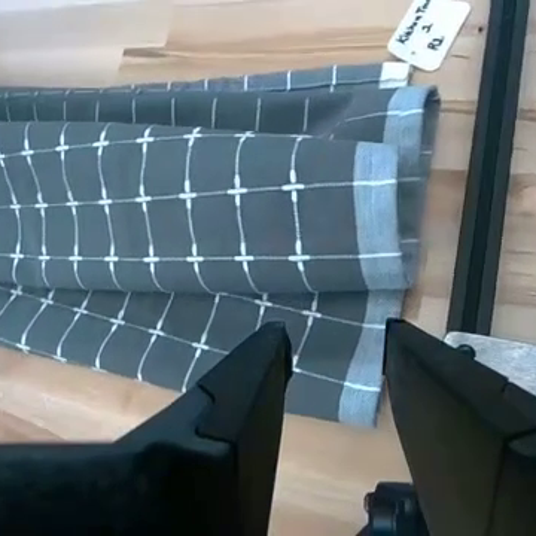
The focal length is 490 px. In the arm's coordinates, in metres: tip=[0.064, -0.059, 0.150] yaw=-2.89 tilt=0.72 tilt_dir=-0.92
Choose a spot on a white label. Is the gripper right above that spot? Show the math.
White label: pixel (431, 30)
Spot straight below the gripper: (402, 384)
Offset right in the image ≈ 0.031 m
Offset up in the image ≈ 0.213 m
Image right, in the arm's axes = (cos(yaw), sin(yaw)) = (cos(-2.89), sin(-2.89)) = (-0.969, -0.249)
Image up, in the arm's axes = (-sin(yaw), cos(yaw)) = (0.249, -0.969)
Move = offset right * image right + offset up * image up = 0.031 * (-0.969, -0.249) + 0.213 * (0.249, -0.969) = (0.023, -0.214) m
Target = tip + move = (0.064, -0.059) + (0.023, -0.214) = (0.087, -0.273) m
Length of the move = sqrt(0.023^2 + (-0.214)^2) = 0.215 m
Lined up (within 0.02 m)? 0.215 >= 0.02, so no
